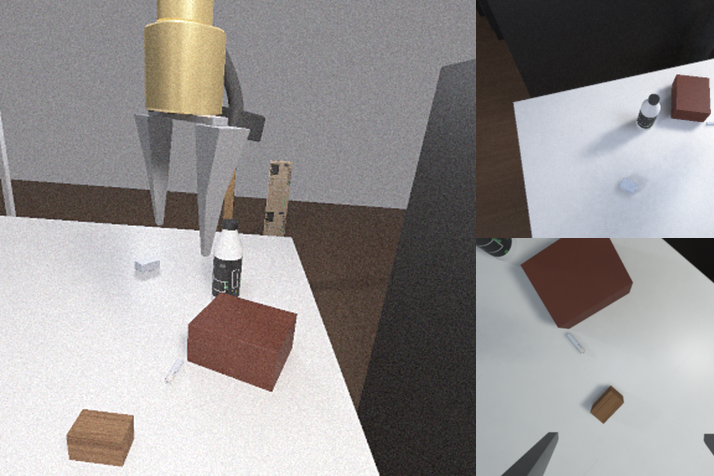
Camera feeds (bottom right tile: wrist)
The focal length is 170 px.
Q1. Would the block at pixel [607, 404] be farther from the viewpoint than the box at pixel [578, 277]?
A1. Yes.

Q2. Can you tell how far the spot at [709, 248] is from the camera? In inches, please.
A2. 25.5 inches.

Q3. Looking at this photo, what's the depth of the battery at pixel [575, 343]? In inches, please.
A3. 12.5 inches.

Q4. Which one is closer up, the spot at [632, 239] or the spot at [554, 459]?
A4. The spot at [632, 239].

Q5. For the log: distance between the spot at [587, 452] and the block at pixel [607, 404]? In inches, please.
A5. 5.3 inches.

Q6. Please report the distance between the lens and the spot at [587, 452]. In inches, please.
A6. 14.0 inches.

